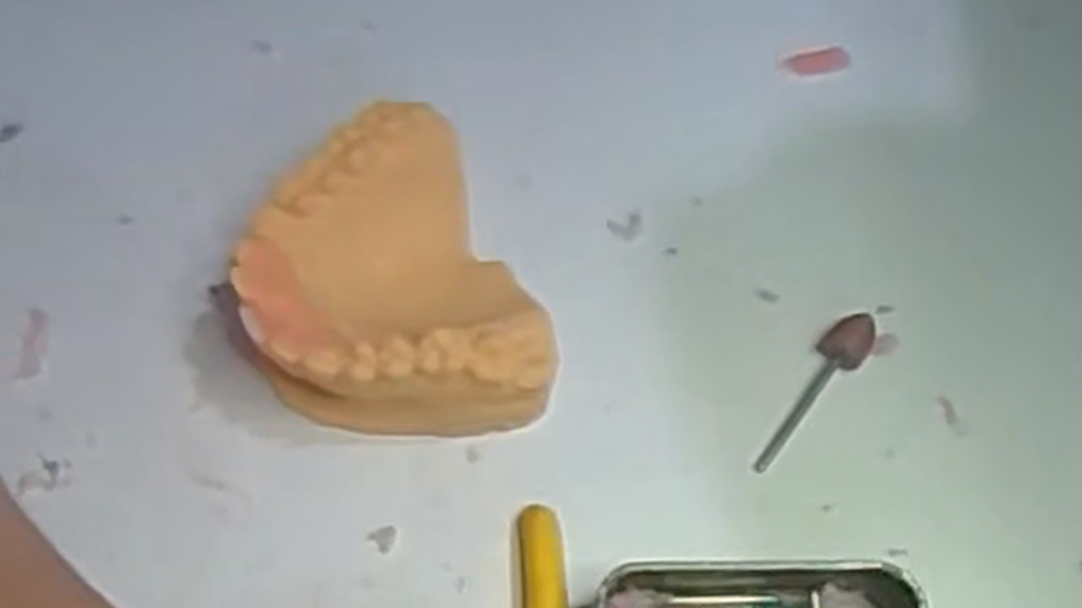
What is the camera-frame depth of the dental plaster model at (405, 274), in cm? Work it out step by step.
Edge pixels: (354, 114), (517, 430)
Physical span parallel to the image plane: about 7.8 cm
Apparent span = sqrt((517 - 354)^2 + (430 - 114)^2) = 356 px
Focal length: about 1330 px
Depth = focal length * physical span / apparent span = 1330 * 7.8 / 356 = 29.1 cm
